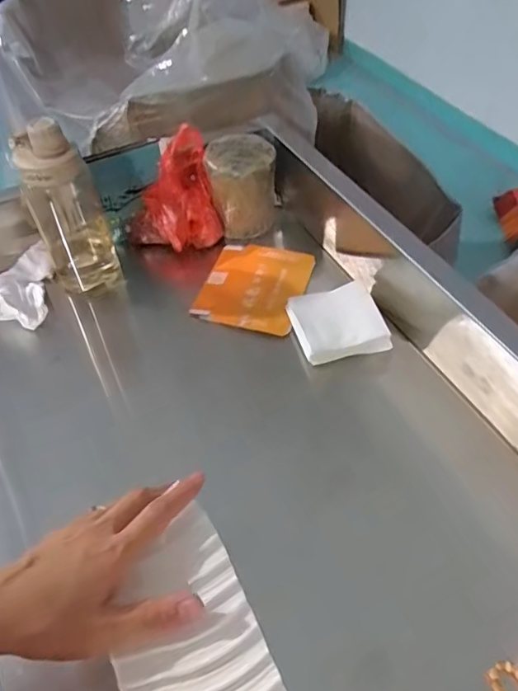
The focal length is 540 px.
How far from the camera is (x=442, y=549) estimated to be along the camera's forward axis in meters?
0.504

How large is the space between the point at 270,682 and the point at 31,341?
1.618ft

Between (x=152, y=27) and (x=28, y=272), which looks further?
(x=152, y=27)

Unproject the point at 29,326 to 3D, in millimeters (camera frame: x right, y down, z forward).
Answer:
(-285, -23, 668)

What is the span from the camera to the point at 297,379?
2.094 feet

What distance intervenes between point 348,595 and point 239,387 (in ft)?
0.876

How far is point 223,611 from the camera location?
1.204ft

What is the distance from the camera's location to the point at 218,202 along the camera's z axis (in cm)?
72.8

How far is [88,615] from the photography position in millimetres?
335

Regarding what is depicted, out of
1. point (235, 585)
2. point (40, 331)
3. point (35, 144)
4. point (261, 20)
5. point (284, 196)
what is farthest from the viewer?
point (261, 20)

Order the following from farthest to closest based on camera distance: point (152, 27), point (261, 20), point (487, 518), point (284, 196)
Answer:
point (152, 27) → point (261, 20) → point (284, 196) → point (487, 518)

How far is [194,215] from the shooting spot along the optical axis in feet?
2.365

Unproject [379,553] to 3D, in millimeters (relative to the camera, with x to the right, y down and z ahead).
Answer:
(115, 198, 511)

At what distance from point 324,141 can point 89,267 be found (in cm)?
105.7

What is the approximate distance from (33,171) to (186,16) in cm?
59.9

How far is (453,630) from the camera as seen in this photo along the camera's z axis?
0.471 meters

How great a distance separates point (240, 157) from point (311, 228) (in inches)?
8.02

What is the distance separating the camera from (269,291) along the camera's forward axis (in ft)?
2.276

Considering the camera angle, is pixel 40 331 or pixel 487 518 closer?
pixel 487 518

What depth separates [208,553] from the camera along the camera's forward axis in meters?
0.392

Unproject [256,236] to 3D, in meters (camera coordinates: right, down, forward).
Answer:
(-0.003, -0.156, 0.767)

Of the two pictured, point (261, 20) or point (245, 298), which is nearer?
point (245, 298)

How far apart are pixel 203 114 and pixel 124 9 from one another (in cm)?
47.2
